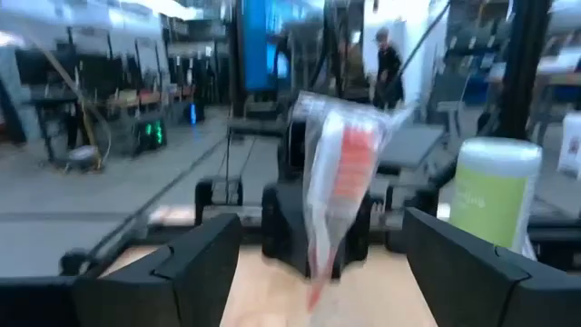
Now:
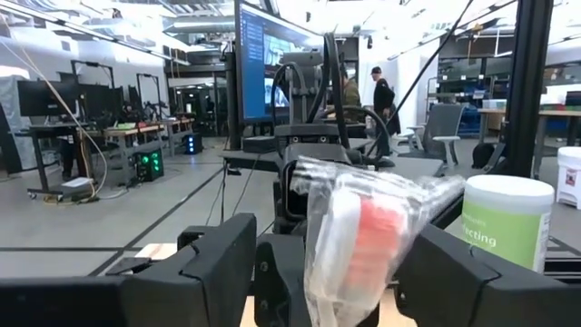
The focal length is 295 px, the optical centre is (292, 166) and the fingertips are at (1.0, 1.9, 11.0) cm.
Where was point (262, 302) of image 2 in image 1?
[268, 239]
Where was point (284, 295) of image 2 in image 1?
[287, 233]
